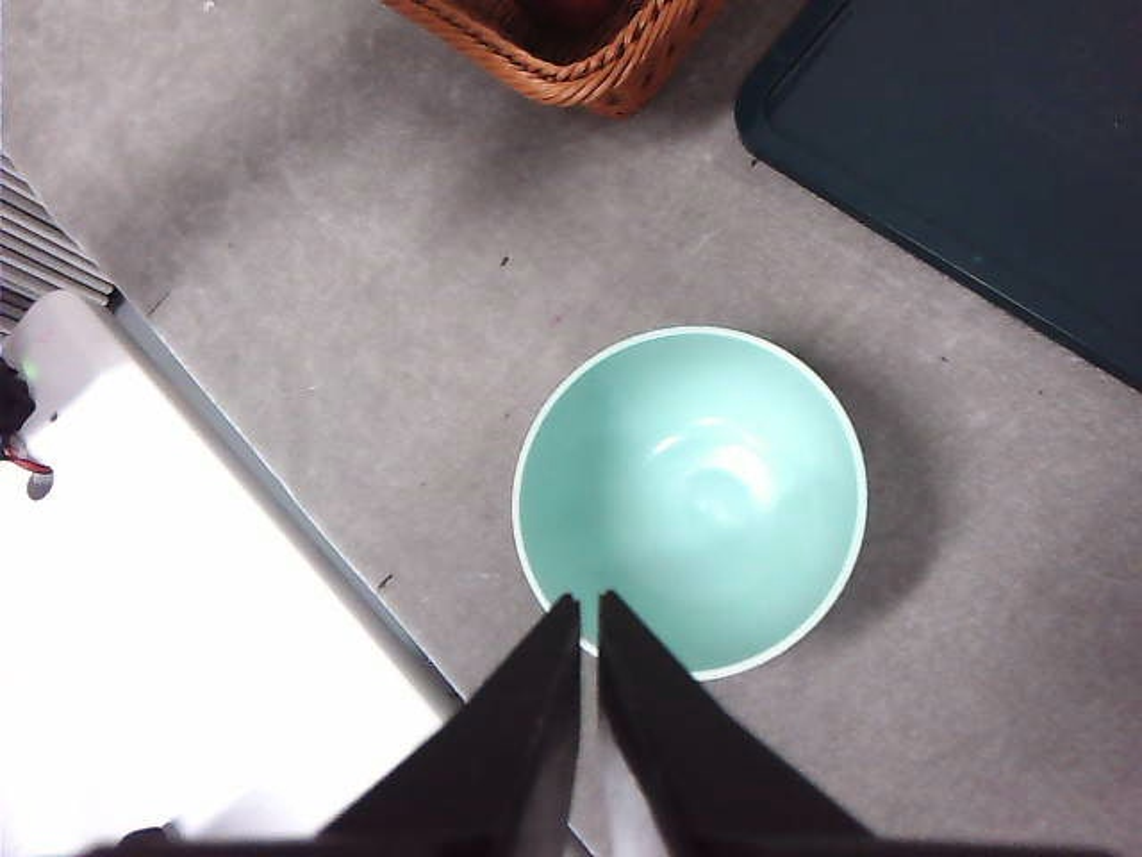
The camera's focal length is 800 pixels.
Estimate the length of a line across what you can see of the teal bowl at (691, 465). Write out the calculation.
Physical size ≈ 10.8 cm
Opposite edges: (519, 457), (861, 539)
Size in pixels = sqrt((861 - 519)^2 + (539 - 457)^2) = 352 px
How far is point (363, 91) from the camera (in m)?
0.441
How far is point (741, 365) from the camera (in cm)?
27.5
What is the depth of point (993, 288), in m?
0.299
